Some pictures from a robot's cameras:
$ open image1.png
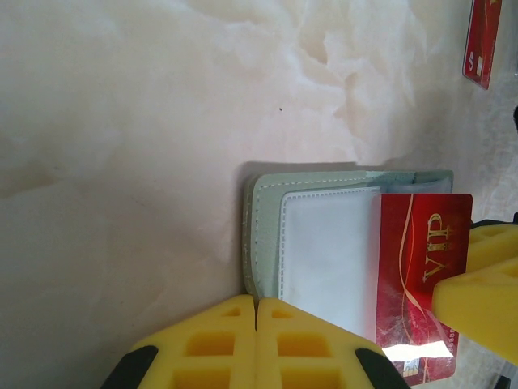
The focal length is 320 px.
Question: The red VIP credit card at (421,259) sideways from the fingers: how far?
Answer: Laterally, the red VIP credit card at (421,259) lies away from the gripper tips by 0.068 m to the right.

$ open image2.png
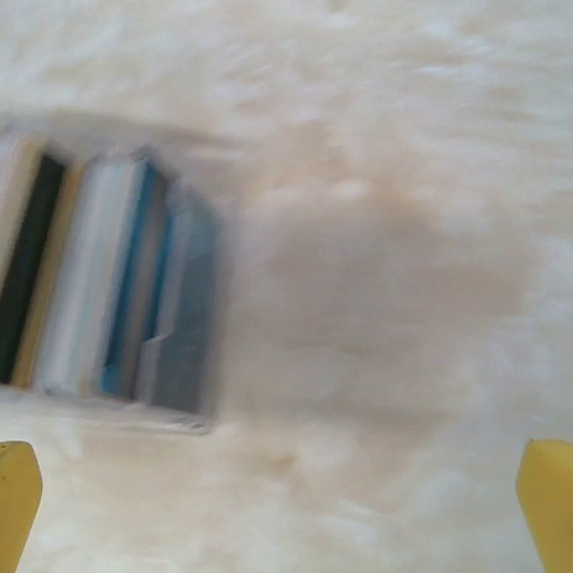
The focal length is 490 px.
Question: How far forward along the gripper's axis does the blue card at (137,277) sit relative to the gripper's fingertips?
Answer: To be level with the blue card at (137,277), the gripper must still advance 0.082 m.

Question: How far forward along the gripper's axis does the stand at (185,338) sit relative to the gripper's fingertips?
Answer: Along where the gripper points, the separation between its tips and the stand at (185,338) is 0.088 m.

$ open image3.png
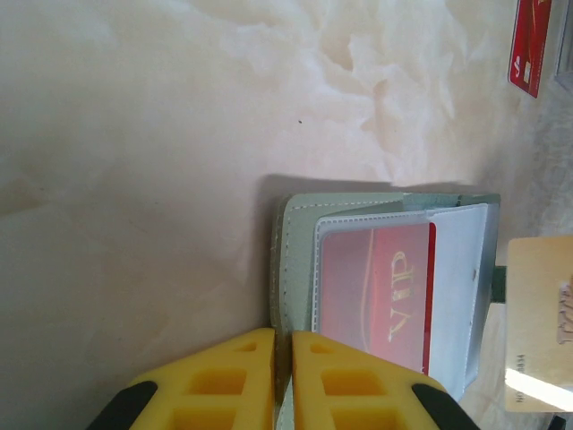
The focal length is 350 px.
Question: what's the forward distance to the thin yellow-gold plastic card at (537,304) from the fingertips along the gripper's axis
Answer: Along the tool axis, the thin yellow-gold plastic card at (537,304) sits beyond the tool tip by 0.057 m.

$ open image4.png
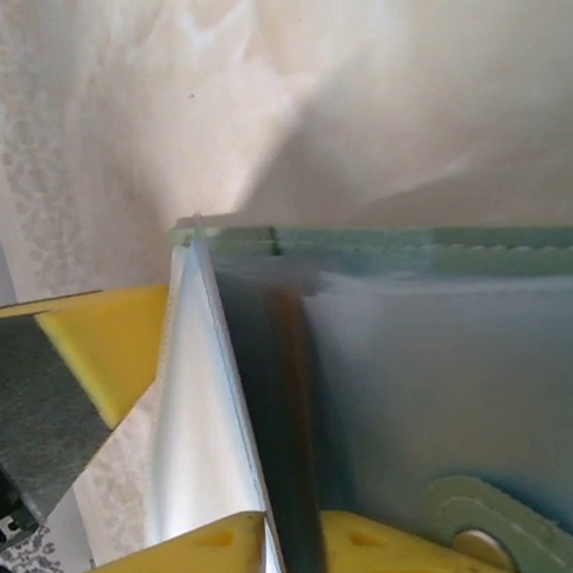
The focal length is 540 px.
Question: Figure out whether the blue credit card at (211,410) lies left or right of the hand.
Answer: The blue credit card at (211,410) lies to the gripper's left.

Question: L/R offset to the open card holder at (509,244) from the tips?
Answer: To line the gripper up with the open card holder at (509,244), it needs to move 0.027 m to the right.

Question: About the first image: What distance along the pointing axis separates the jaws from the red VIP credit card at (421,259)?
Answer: Looking down the gripper's axis, the fingertips are behind the red VIP credit card at (421,259) by 0.037 m.

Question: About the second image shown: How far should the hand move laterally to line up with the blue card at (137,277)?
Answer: To line the gripper up with the blue card at (137,277), it needs to move 0.048 m to the left.

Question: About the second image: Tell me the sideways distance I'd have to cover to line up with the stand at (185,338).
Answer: Laterally, the stand at (185,338) lies away from the gripper tips by 0.035 m to the left.

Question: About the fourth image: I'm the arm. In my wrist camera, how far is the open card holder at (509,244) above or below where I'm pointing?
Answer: Viewed through the wrist-mounted camera, the open card holder at (509,244) is displaced vertically from the gripper's boresight by 0.054 m up.

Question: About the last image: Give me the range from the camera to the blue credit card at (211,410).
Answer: The distance between the lens and the blue credit card at (211,410) is 0.143 m.

